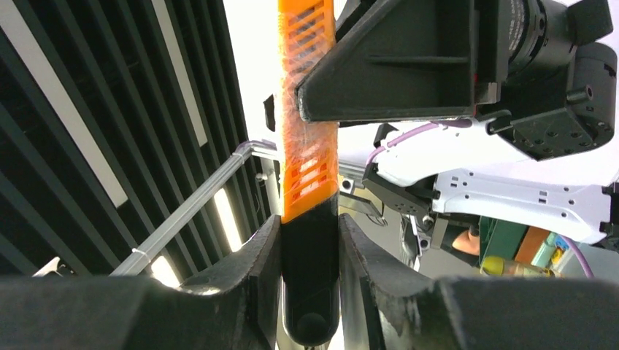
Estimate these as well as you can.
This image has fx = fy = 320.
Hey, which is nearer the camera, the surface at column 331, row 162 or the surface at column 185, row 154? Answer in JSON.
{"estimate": "surface at column 331, row 162"}
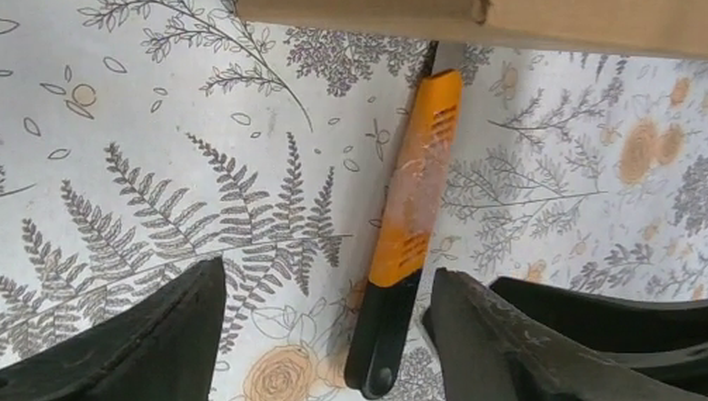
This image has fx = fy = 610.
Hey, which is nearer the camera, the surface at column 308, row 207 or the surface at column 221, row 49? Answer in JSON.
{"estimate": "surface at column 221, row 49"}
